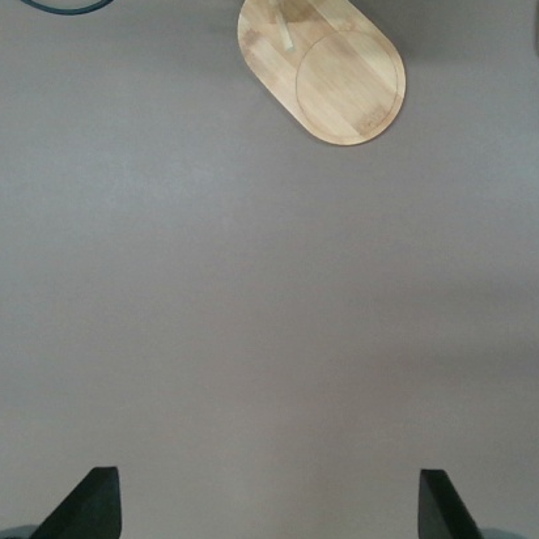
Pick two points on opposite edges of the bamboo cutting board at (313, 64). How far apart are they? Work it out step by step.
Real span ≈ 13.5 cm
Opposite edges: (278, 100), (362, 15)
Span in the image = √((362 − 278)² + (100 − 15)²) = 120 px
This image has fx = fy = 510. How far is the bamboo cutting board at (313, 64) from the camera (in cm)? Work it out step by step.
Depth = focal length × real span ÷ span in the image = 510 × 13.5 ÷ 120 = 57.4 cm
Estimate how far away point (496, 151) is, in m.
0.61
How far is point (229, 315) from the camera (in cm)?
65.5
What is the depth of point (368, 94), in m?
0.60
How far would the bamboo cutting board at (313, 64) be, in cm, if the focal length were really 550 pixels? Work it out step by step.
Depth = focal length × real span ÷ span in the image = 550 × 13.5 ÷ 120 = 61.9 cm
